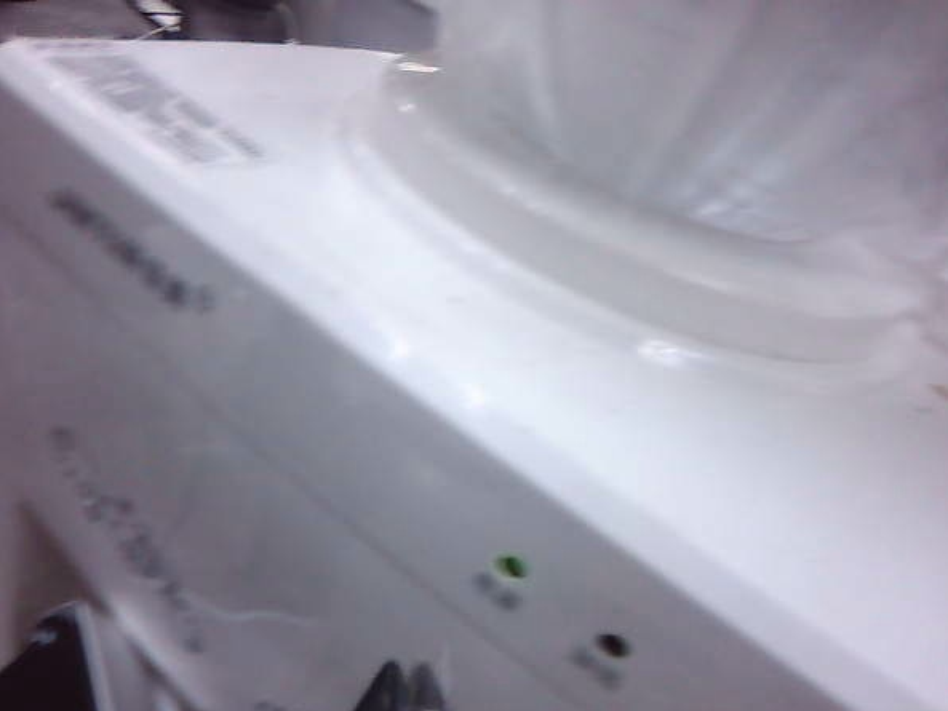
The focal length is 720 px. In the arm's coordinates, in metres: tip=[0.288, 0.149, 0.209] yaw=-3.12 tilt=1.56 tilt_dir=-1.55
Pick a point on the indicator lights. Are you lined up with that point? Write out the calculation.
Indicator lights: at (510, 566)
Spot straight below the gripper: (400, 663)
Gap right in the image ~ 0.023 m
Gap up in the image ~ 0.042 m
Image right, in the arm's axes = (cos(yaw), sin(yaw)) = (cos(-3.12), sin(-3.12)) = (-1.000, -0.022)
Image up, in the arm's axes = (-sin(yaw), cos(yaw)) = (0.022, -1.000)
Move = gap right * image right + gap up * image up = 0.023 * (-1.000, -0.022) + 0.042 * (0.022, -1.000) = (-0.022, -0.043) m
Goal = tip + move = (0.288, 0.149) + (-0.022, -0.043) = (0.266, 0.106) m
Distance to move = sqrt((-0.022)**2 + (-0.043)**2) = 0.048 m
Lined up (within 0.02 m)? 0.048 >= 0.02, so no
